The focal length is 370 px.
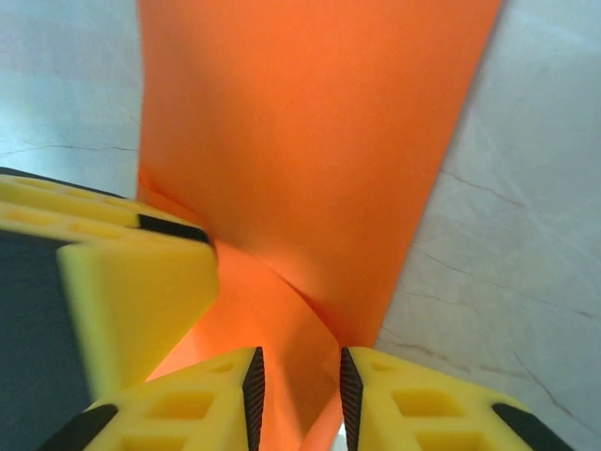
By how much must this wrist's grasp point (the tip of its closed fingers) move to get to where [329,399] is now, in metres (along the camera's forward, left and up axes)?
(0.011, -0.008, -0.014)

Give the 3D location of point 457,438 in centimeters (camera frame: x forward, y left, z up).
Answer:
(5.6, -2.5, -3.2)

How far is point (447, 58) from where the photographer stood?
0.233 feet

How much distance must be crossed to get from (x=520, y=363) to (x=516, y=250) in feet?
0.081

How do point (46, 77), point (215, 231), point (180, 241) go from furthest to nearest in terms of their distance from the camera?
1. point (46, 77)
2. point (215, 231)
3. point (180, 241)

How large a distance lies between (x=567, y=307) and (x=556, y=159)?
1.12 inches

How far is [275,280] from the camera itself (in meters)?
0.106

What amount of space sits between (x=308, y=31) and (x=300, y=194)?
0.124ft

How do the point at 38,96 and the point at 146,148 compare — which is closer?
the point at 146,148

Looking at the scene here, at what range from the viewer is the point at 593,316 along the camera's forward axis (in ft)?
0.224

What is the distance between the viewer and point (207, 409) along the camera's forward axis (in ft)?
0.226

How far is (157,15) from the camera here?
0.107 m

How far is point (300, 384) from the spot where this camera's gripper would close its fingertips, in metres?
0.020

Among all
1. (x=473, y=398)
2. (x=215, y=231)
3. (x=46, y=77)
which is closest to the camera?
(x=473, y=398)

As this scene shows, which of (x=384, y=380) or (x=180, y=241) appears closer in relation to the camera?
(x=384, y=380)

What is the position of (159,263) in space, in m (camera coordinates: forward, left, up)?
(0.080, 0.030, -0.008)

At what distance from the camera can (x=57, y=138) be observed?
0.151 metres

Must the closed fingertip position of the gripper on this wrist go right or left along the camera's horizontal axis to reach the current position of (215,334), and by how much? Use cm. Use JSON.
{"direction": "left", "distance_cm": 2.9}

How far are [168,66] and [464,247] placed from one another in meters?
0.096

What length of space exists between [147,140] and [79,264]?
0.224 ft

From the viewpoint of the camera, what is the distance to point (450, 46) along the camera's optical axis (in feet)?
0.231

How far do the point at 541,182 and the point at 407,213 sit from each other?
0.026 metres

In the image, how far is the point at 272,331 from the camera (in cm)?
11.0

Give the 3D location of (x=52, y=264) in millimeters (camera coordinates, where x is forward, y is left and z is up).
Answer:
(63, 42, -6)

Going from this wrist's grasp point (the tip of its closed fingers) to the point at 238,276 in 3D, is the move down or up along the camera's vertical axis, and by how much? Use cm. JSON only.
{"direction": "up", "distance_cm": 2.0}

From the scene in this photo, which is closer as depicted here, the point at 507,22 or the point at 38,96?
the point at 507,22

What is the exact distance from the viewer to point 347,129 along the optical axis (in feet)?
0.278
